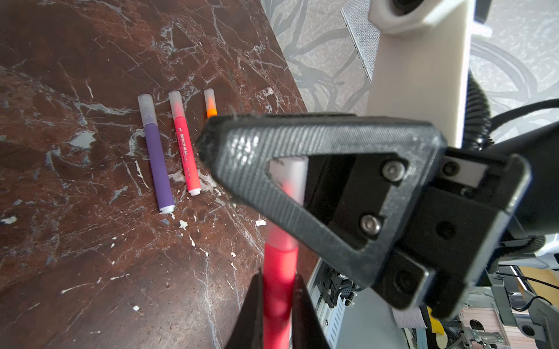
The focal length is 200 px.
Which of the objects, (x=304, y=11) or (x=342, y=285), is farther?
(x=304, y=11)

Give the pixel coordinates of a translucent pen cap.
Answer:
[290, 178]

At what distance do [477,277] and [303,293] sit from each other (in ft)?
0.217

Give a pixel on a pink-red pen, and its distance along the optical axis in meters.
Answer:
[278,286], 0.082 meters

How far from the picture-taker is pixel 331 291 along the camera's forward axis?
0.417 meters

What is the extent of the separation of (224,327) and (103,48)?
1.120ft

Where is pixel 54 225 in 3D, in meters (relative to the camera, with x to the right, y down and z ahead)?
(-0.183, 0.040, 0.160)

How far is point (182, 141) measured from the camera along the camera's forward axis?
257 millimetres

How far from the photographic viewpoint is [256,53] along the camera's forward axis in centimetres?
49.3

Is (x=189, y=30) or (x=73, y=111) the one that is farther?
(x=189, y=30)

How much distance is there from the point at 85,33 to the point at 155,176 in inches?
6.57

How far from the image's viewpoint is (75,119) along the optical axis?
18.9cm

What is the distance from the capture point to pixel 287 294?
7.9 centimetres

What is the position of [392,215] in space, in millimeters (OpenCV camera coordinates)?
(44, 15, 75)

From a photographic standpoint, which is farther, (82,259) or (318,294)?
(318,294)

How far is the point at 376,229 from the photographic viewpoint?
2.97 inches

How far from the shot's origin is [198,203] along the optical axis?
0.856ft

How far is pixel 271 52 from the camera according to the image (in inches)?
22.29

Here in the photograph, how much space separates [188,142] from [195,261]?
0.141 meters
